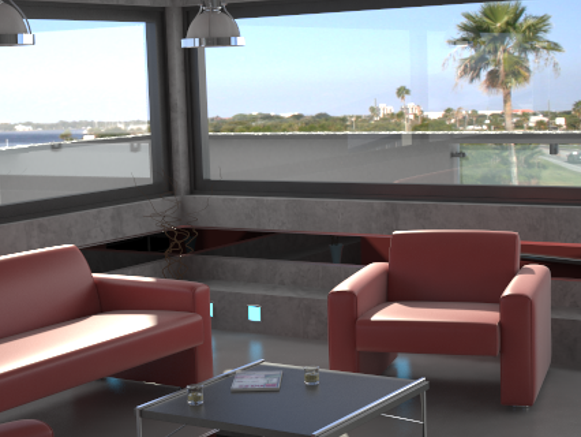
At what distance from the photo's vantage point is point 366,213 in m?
8.80

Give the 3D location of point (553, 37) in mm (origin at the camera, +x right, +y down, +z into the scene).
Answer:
(1755, -1207, 8100)

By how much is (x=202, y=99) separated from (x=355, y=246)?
1836mm

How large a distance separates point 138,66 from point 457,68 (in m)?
2.53

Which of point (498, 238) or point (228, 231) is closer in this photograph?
point (498, 238)

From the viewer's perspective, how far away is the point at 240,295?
355 inches

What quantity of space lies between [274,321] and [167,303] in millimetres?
1723

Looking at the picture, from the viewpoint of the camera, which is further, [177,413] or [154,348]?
[154,348]

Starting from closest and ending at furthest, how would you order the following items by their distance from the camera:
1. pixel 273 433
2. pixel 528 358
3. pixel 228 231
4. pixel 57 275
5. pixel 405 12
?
1. pixel 273 433
2. pixel 528 358
3. pixel 57 275
4. pixel 405 12
5. pixel 228 231

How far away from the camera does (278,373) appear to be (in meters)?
5.95

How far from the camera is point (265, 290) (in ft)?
29.8

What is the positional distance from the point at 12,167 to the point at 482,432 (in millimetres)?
3827

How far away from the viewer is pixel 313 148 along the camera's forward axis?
9210mm

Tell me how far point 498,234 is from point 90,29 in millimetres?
3466

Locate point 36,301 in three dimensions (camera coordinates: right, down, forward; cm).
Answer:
(-150, 49, 712)

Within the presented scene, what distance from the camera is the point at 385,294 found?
7.55 metres

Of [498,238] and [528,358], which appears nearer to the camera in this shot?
[528,358]

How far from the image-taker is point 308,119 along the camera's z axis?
920 centimetres

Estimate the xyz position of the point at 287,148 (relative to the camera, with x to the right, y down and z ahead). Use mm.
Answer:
(-26, -542, 9336)

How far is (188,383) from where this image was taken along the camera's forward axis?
23.9ft

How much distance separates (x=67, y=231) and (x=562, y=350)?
352cm

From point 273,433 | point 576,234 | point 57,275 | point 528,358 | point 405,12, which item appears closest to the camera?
point 273,433

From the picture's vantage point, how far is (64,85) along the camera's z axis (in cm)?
874
